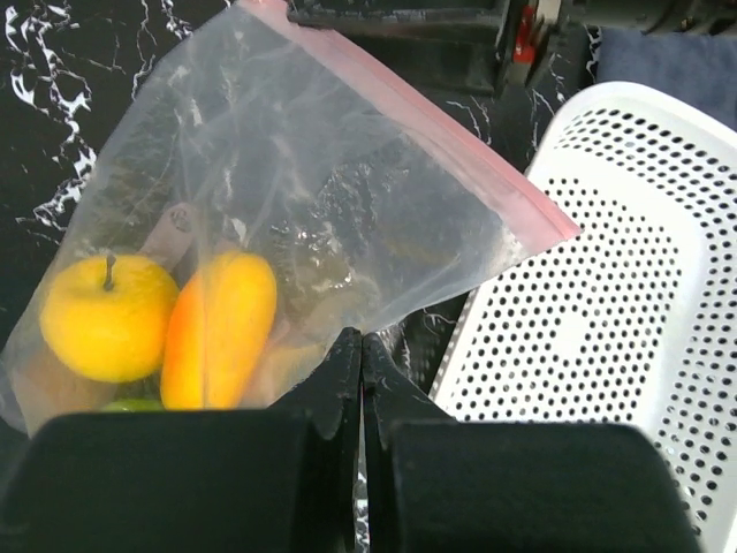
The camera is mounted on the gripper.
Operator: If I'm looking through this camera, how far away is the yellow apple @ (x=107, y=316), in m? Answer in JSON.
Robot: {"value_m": 0.274}
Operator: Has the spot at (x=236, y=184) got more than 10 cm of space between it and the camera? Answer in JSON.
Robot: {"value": true}
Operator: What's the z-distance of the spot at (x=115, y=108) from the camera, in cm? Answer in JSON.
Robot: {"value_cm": 34.9}
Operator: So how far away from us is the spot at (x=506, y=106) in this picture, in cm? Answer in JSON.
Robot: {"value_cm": 40.7}
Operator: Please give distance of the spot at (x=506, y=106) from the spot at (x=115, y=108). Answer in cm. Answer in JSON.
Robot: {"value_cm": 33.0}
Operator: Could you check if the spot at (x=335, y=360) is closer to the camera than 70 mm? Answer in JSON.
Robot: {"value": false}
